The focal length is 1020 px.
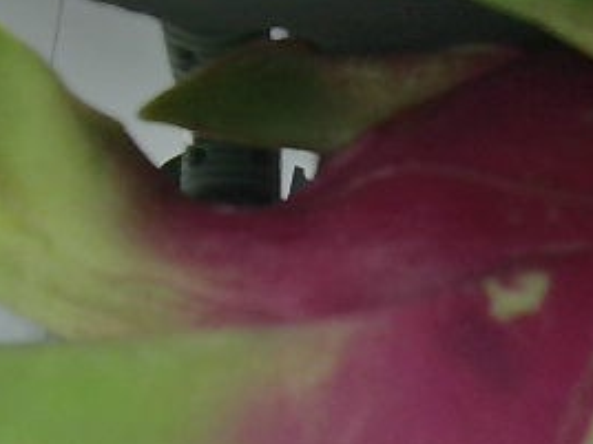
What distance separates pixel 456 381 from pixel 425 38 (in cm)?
3.2

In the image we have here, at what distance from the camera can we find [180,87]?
0.10 meters

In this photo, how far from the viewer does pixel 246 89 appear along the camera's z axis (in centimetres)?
10.1

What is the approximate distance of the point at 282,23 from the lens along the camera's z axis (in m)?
0.10

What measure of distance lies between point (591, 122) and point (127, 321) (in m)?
0.05

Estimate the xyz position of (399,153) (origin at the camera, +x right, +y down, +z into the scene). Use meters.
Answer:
(0.009, -0.006, 0.090)

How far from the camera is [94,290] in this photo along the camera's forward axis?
0.319 feet

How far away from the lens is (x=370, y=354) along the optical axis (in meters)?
0.08

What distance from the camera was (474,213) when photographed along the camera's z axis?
0.08 meters

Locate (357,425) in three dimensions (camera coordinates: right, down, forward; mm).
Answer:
(5, 17, 84)

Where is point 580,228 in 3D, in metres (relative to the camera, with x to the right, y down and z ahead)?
(0.023, 0.000, 0.080)

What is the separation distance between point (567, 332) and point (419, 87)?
0.03 meters

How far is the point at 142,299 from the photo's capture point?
9.5cm

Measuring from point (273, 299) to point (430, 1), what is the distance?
0.03m

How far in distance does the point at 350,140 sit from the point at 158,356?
27 mm

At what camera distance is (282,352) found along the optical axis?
0.09 metres

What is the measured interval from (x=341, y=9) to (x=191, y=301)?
2.9cm

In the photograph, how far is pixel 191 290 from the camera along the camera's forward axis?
3.68 inches
